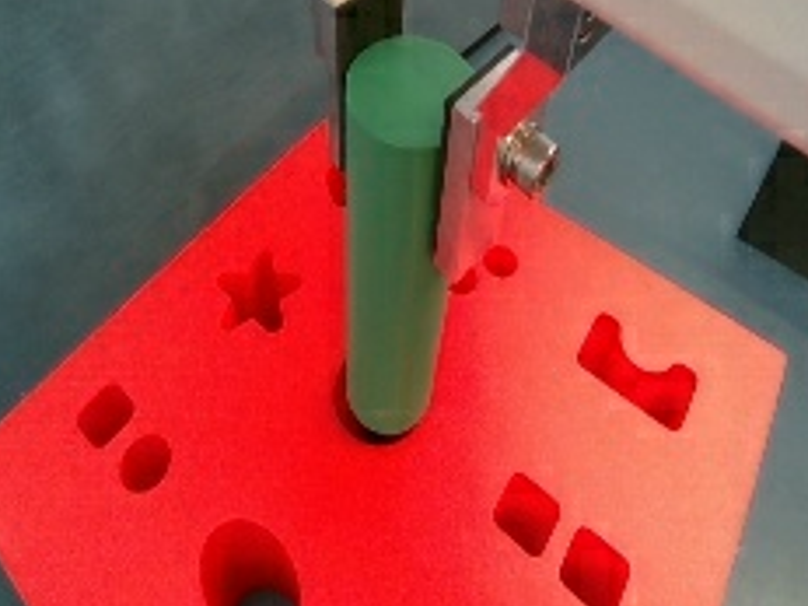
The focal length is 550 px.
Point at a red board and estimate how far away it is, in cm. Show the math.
Position in the image: (547, 558)
Endpoints: (42, 386), (725, 581)
Span in pixels = √((725 - 42)² + (581 - 386)²) = 710 px
Actual span ≈ 25.1 cm
Distance from the camera = focal length · actual span / span in pixels = 550 · 25.1 / 710 = 19.4 cm
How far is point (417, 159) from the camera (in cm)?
12.1
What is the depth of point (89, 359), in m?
0.22
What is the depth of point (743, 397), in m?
0.21
